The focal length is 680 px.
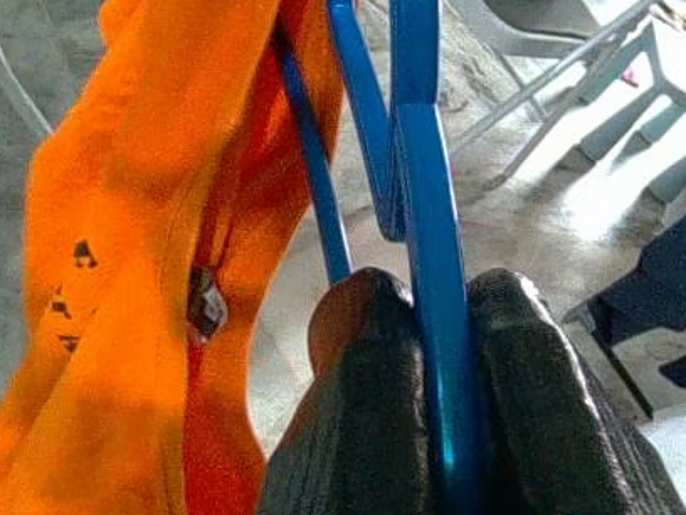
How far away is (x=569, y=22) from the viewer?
106.0cm

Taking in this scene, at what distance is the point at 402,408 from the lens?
0.064 meters

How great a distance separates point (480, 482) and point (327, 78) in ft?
0.414

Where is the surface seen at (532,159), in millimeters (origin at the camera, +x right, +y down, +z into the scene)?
(416, -215, 1472)

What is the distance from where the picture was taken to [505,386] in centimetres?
6.7

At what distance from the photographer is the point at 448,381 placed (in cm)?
7.3

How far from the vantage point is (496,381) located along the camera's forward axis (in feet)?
0.222

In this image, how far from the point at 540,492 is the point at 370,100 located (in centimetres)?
10.1

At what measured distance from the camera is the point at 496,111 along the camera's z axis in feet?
3.604

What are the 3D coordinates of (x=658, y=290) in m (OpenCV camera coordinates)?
(0.351, 0.036, 0.733)

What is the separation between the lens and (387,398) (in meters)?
0.065

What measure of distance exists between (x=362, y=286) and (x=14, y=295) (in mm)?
854

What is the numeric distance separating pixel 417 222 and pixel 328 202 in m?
0.091

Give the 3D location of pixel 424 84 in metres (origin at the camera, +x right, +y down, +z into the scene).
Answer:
(0.010, -0.022, 0.086)

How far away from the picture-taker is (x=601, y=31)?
1.048 metres

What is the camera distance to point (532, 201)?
54.86 inches

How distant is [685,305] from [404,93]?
737 mm
